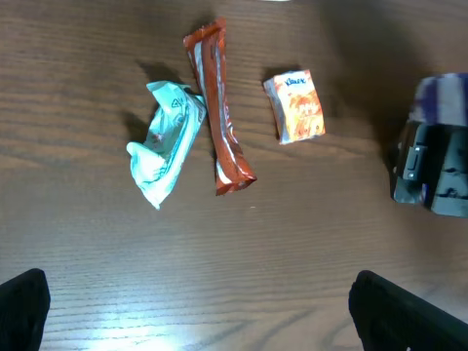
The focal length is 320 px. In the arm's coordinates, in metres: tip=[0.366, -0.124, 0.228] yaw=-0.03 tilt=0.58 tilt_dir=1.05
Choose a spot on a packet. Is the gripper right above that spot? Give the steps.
Packet: pixel (205, 43)
Where the gripper would land: (128, 220)
Gap right in the picture ≈ 0.069 m
Gap up in the picture ≈ 0.177 m
Picture right, in the arm's axes = (cos(yaw), sin(yaw)) = (cos(-0.03), sin(-0.03)) = (1.000, -0.030)
Picture up, in the arm's axes = (-sin(yaw), cos(yaw)) = (0.030, 1.000)
Move = gap right * picture right + gap up * picture up = 0.069 * (1.000, -0.030) + 0.177 * (0.030, 1.000) = (0.074, 0.175) m
Goal = tip + move = (0.366, -0.124) + (0.074, 0.175) = (0.440, 0.051) m
Distance to move = sqrt(0.074^2 + 0.175^2) = 0.190 m
Lined up (within 0.02 m)? 0.190 >= 0.02, so no
